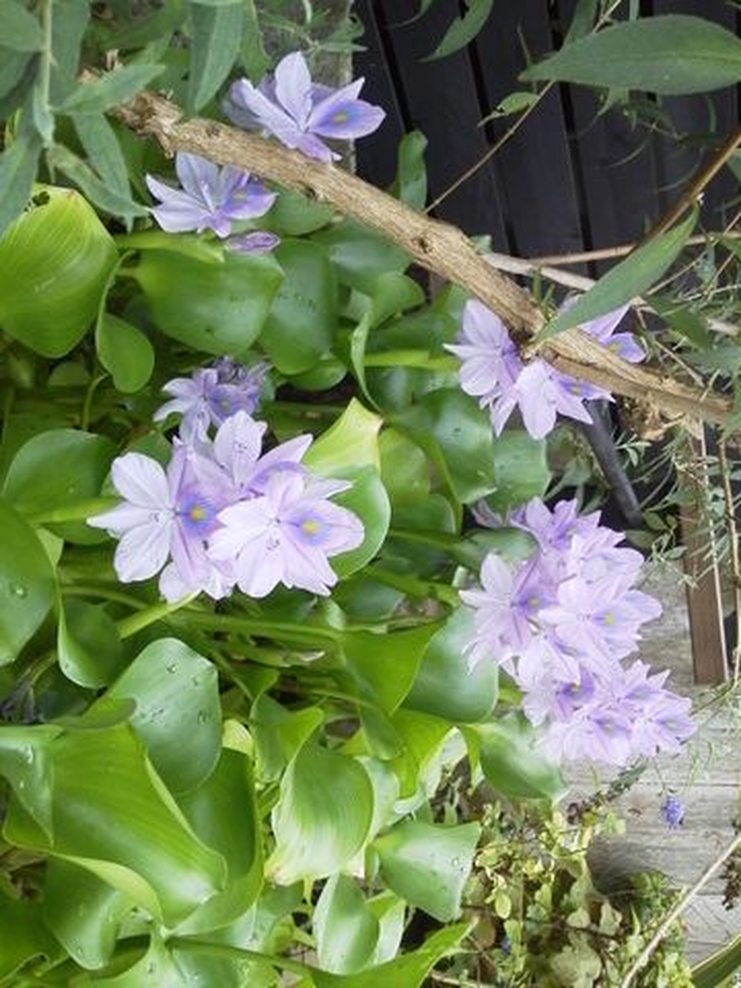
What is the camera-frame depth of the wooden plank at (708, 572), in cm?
149.0
